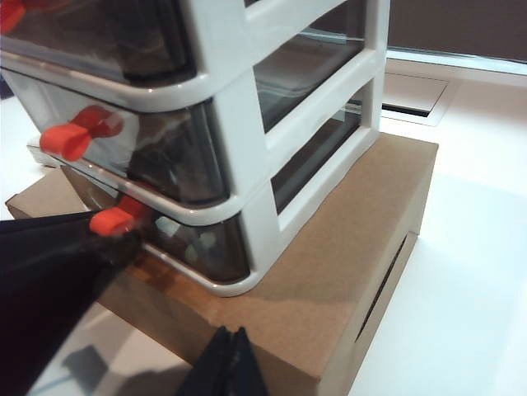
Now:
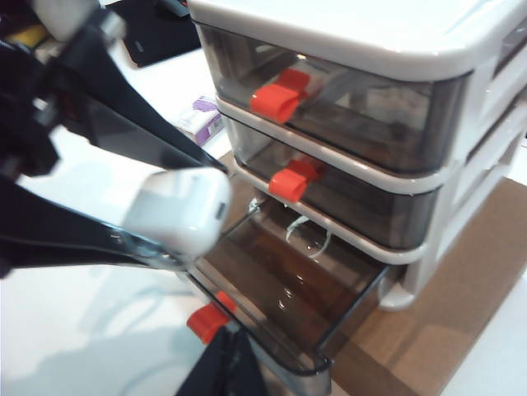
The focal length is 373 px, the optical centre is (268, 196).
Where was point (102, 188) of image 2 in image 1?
out of view
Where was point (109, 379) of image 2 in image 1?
out of view
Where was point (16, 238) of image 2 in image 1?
out of view
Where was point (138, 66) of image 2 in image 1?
[3, 97]
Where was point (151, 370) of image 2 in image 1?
out of view
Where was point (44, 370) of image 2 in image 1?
out of view
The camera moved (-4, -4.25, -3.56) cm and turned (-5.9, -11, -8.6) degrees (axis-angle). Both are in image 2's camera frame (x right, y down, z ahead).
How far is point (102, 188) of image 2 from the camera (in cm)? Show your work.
In image 1: out of view, so can't triangulate
Depth by eye ≈ 47.6 cm
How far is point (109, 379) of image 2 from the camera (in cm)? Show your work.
In image 1: out of view, so can't triangulate
Depth by eye ≈ 30.6 cm
